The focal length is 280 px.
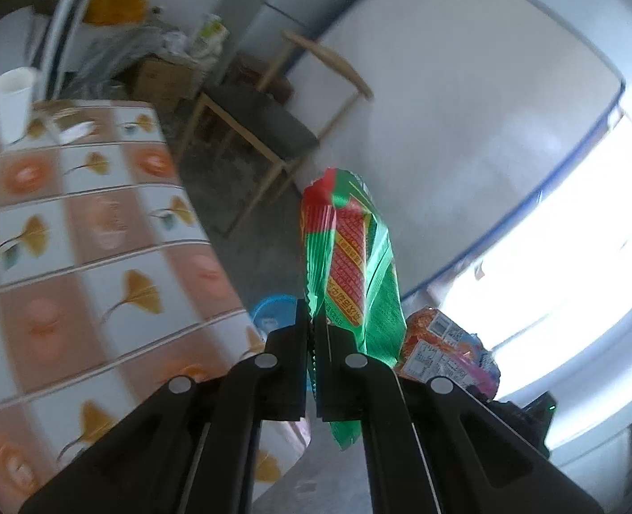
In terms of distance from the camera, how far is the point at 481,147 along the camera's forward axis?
95.6 centimetres

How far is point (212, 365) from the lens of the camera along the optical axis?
23.2 cm

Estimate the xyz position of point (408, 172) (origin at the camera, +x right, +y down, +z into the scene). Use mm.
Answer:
(419, -379, 1153)

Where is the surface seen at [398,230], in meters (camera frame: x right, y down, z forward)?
(0.379, -0.119, 1.223)

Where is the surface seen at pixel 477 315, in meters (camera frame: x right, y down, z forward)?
(1.576, 0.592, 2.319)

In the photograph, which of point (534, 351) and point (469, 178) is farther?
point (534, 351)

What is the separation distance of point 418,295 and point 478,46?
151.7 centimetres

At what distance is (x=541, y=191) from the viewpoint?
84.1 cm

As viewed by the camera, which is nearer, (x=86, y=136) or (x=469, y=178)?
(x=86, y=136)

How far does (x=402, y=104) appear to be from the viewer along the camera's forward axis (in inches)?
43.71

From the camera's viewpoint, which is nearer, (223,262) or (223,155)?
(223,262)

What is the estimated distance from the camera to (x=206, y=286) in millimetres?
287

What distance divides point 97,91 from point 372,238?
46.85 inches

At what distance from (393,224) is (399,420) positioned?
48.77 inches

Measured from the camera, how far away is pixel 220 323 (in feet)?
0.887

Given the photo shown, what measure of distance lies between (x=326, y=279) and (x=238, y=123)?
78.1cm

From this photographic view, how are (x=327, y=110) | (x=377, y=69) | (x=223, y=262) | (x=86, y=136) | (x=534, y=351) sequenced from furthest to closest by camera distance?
(x=534, y=351)
(x=327, y=110)
(x=377, y=69)
(x=223, y=262)
(x=86, y=136)

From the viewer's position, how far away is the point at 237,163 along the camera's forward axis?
1329mm

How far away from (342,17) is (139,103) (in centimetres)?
152.3

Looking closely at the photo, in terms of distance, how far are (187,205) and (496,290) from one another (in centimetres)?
276.0

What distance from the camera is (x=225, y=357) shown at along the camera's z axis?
24.7 centimetres

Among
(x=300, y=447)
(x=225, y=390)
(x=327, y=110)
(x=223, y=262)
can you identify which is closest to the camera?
(x=225, y=390)

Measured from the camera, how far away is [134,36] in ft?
2.373
